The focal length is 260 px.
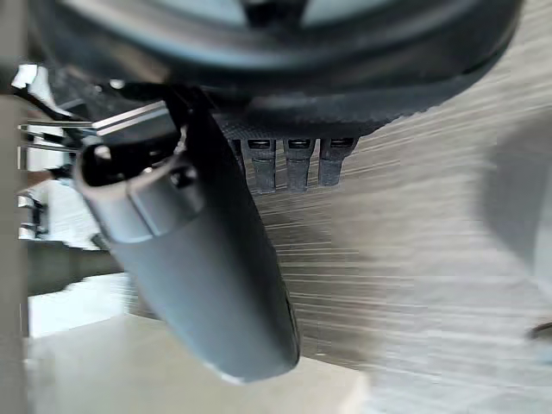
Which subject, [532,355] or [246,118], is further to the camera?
[532,355]

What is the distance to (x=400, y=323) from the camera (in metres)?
0.576

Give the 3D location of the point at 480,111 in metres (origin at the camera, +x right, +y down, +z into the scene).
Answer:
(0.399, -0.196, 0.510)

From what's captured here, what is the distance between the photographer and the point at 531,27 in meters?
0.464

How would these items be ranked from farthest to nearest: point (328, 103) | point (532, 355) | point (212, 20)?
point (532, 355), point (328, 103), point (212, 20)

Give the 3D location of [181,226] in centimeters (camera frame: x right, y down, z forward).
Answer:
(-1.9, 0.3, 4.9)

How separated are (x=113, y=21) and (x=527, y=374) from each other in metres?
0.710

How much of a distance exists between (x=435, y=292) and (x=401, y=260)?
91 millimetres

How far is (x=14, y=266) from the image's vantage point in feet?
0.821

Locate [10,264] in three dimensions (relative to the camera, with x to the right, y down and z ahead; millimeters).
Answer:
(-261, 53, 247)

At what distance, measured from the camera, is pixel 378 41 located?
1.68 inches

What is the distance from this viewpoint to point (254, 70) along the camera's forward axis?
4.6cm

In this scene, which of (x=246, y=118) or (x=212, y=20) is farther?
(x=246, y=118)

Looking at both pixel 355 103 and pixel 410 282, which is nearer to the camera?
pixel 355 103

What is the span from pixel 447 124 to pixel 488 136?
78 mm

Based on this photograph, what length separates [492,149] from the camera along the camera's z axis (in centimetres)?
49.8

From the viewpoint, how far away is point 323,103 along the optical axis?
0.059 meters

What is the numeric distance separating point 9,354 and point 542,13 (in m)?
0.927

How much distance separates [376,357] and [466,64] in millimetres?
693

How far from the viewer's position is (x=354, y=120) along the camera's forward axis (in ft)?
0.227

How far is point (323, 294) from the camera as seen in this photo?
677 mm

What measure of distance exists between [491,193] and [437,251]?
14.8 cm

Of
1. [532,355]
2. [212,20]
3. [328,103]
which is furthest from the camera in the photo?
[532,355]
